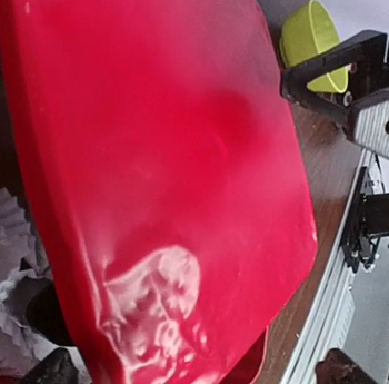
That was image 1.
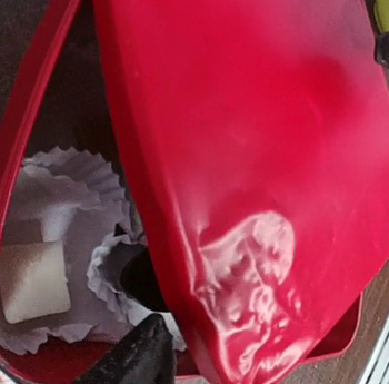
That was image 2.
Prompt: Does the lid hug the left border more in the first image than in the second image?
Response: Yes.

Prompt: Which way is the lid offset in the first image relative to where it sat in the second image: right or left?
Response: Left.

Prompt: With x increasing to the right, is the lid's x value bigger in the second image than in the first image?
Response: Yes.

